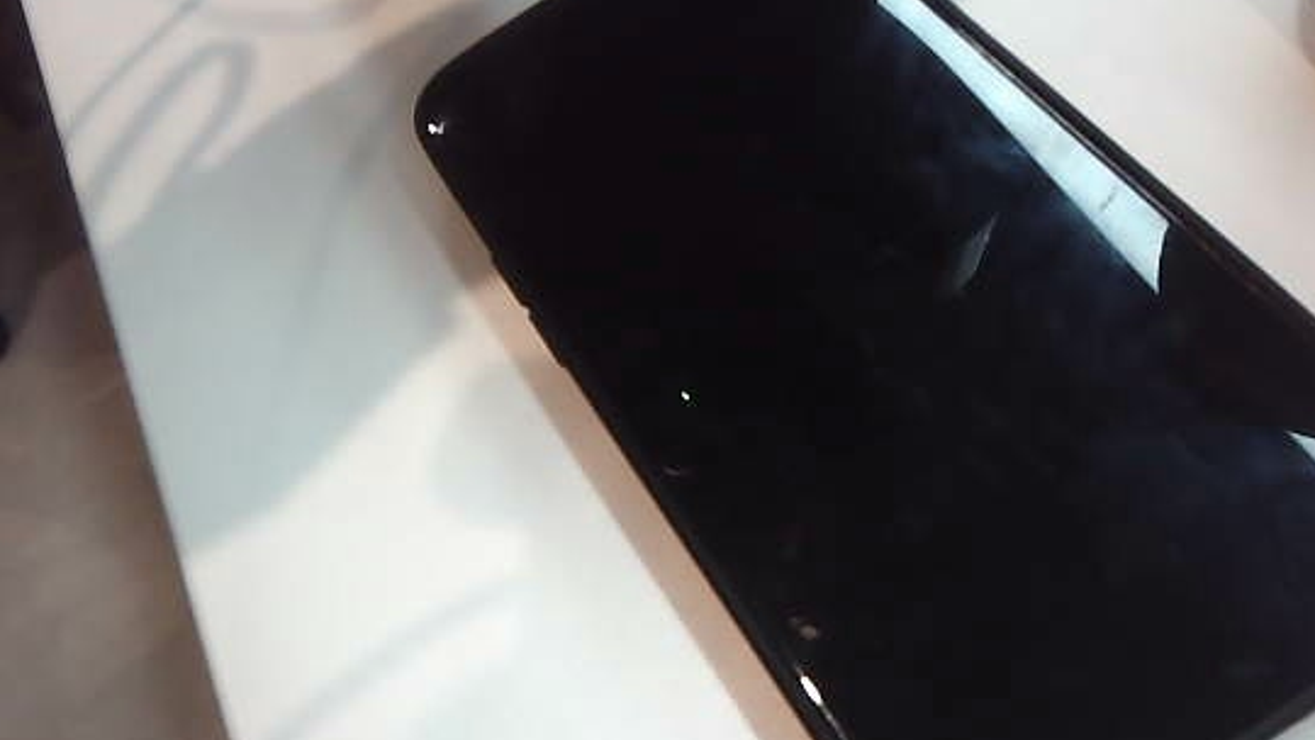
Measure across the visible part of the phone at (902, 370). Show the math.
Physical size: about 8.6 cm
Opposite edges: (672, 527), (1168, 190)
Size in pixels = sqrt((1168 - 672)^2 + (527 - 190)^2) = 600 px
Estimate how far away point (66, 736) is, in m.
1.09
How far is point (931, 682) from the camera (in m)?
0.13
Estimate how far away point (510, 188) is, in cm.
18.4
